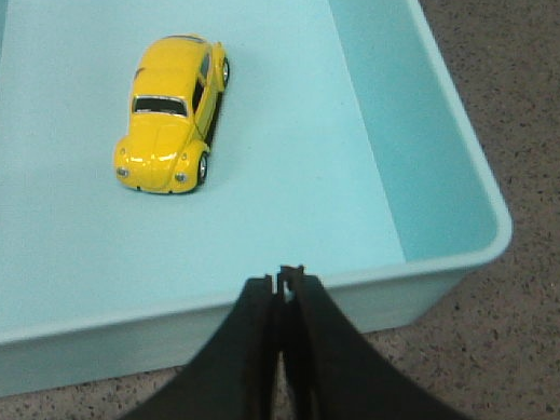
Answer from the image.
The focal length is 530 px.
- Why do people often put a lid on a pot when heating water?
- A lid traps heat and steam, so the water boils faster.
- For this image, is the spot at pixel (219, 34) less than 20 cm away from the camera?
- no
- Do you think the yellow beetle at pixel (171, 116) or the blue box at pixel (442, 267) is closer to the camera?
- the blue box
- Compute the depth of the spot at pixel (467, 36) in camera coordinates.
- 33.3 cm
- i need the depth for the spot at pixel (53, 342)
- 16.7 cm
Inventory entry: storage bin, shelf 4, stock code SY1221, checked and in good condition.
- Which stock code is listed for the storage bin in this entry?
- Stock code SY1221
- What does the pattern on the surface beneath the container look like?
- It is brownish and finely speckled with lighter and darker flecks.
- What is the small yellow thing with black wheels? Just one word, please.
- Car
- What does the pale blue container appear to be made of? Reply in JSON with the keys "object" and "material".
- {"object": "pale blue container", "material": "plastic"}
